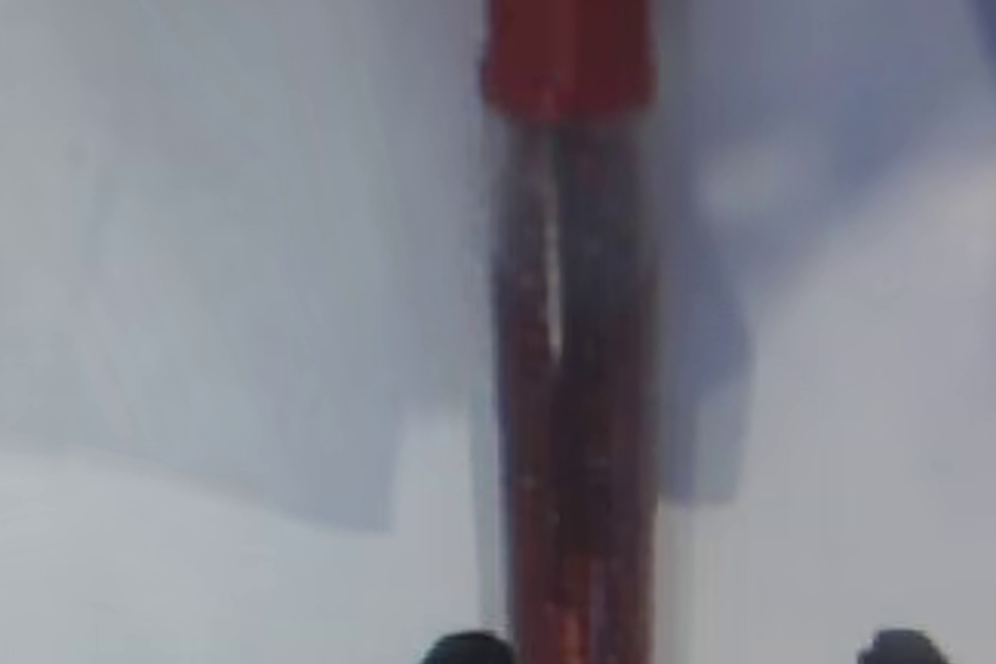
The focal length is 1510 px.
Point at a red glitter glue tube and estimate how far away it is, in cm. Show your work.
Position in the image: (567, 72)
Edges: (496, 307), (653, 305)
Size in pixels = √((653 - 496)² + (307 - 305)²) = 157 px
Physical size ≈ 1.3 cm
Distance = focal length × physical size / size in pixels = 1510 × 1.3 / 157 = 12.5 cm
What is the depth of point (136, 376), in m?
0.136
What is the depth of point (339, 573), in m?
0.148
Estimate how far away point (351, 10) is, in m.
0.122
